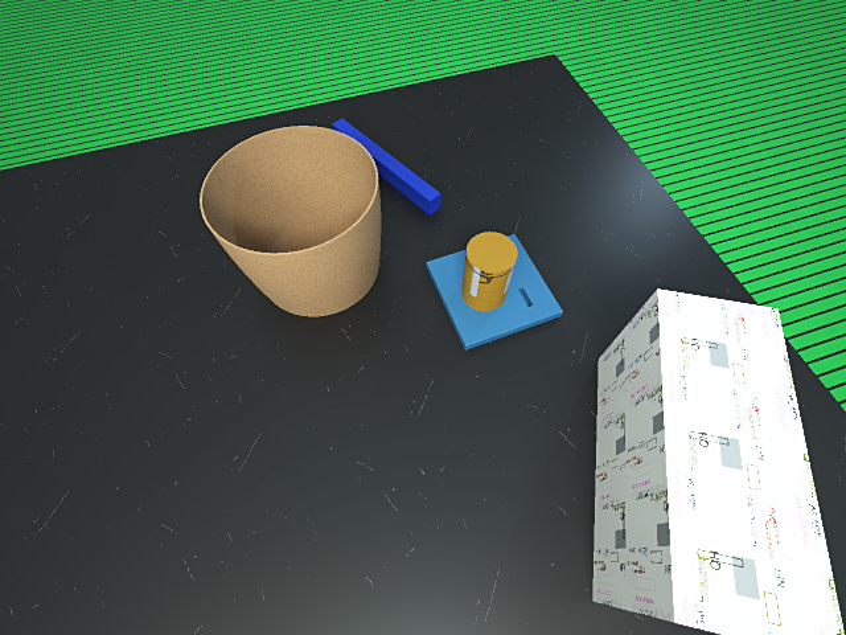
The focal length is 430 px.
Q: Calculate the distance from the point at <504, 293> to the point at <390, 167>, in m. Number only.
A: 0.214
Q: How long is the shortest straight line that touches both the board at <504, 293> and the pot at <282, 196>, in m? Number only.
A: 0.049
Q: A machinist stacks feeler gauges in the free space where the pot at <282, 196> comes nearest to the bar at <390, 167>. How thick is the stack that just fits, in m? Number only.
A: 0.067
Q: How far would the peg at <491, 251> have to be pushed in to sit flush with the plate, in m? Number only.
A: 0.066
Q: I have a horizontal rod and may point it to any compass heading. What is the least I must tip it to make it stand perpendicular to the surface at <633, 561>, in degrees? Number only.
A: 0
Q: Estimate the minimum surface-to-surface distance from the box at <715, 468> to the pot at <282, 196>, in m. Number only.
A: 0.223
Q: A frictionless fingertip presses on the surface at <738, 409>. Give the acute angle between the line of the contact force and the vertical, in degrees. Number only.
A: 0
